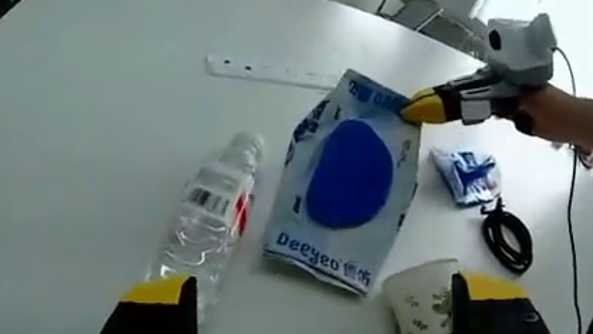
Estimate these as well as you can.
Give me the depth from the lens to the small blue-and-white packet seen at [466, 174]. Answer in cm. 43.0 centimeters
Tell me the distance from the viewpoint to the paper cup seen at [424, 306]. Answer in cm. 20.1 centimeters
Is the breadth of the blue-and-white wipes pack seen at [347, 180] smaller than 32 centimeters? yes
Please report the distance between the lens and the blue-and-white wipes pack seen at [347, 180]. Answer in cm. 27.9 centimeters
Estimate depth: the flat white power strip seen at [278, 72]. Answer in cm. 46.5 centimeters
